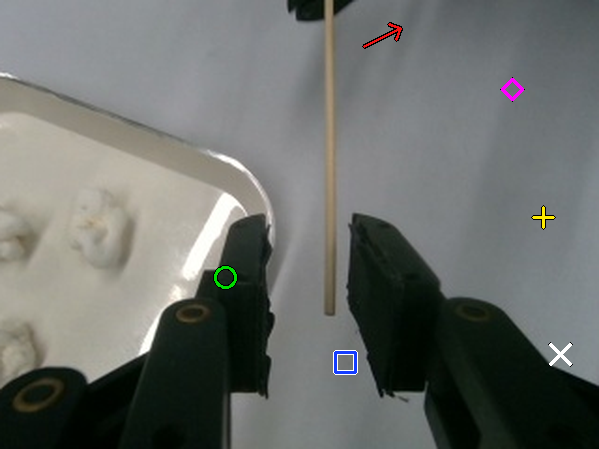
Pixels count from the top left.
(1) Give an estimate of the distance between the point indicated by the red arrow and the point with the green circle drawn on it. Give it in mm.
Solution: It's about 157 millimeters.
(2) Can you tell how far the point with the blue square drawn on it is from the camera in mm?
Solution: Depth: 156 millimeters.
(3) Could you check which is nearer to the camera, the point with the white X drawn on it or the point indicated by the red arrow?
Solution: Closer: the point with the white X drawn on it
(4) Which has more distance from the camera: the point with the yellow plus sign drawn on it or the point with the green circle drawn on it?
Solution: The point with the yellow plus sign drawn on it, it's more distant.
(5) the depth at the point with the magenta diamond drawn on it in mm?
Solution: Depth: 182 millimeters.
